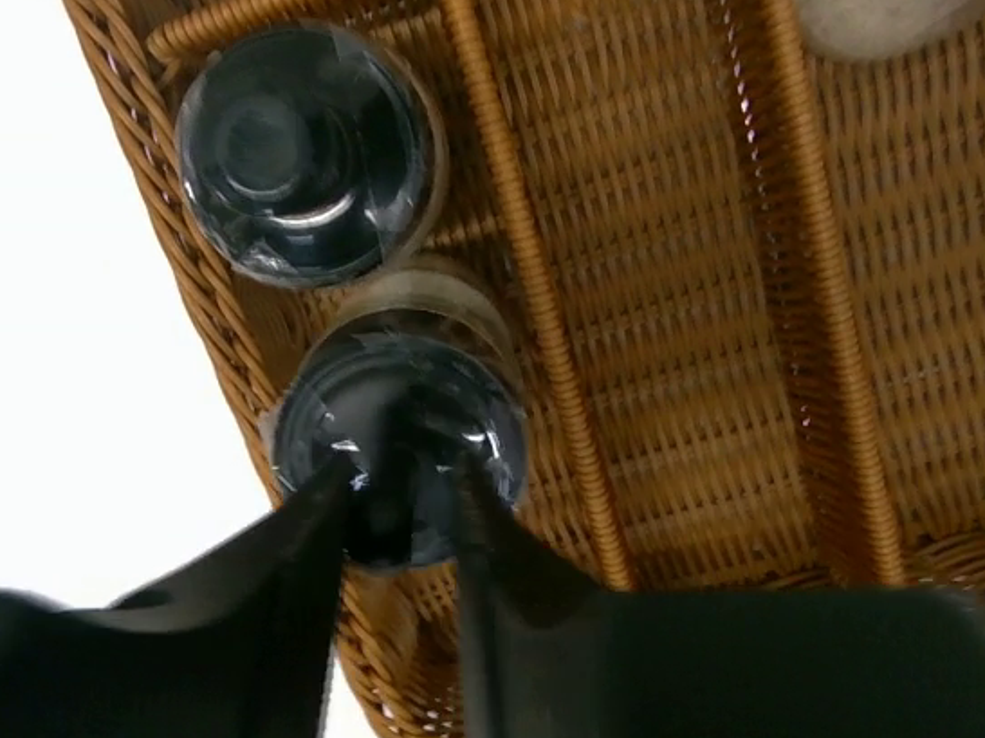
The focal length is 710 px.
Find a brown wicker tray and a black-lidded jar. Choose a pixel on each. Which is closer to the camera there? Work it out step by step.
Brown wicker tray: at (735, 235), depth: about 25.5 cm
Black-lidded jar: at (312, 141), depth: about 13.9 cm
Comparison: 13.9 < 25.5
Answer: black-lidded jar
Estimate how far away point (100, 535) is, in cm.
31.6
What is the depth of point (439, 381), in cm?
15.4
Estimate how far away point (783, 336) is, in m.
0.259
